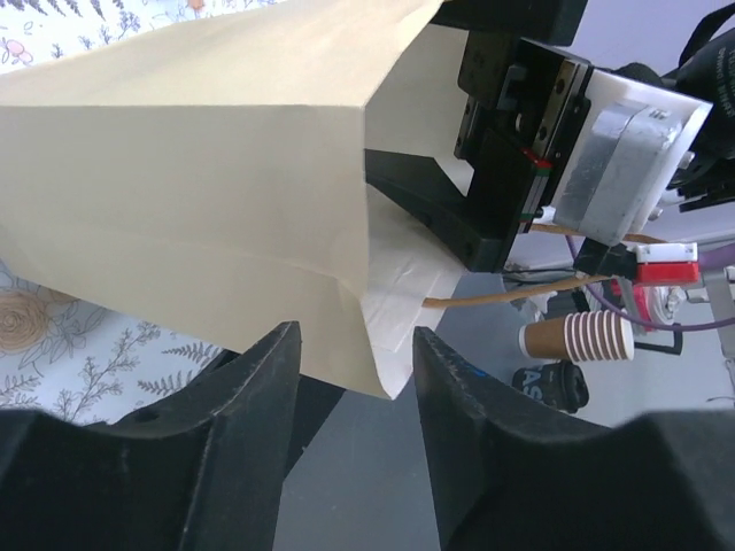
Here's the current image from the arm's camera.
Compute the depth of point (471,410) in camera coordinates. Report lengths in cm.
7.8 cm
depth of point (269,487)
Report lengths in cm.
10.8 cm
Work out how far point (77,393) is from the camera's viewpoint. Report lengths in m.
0.307 m
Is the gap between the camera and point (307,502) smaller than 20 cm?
no
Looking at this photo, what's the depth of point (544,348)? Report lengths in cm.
80.7 cm
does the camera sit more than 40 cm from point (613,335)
yes
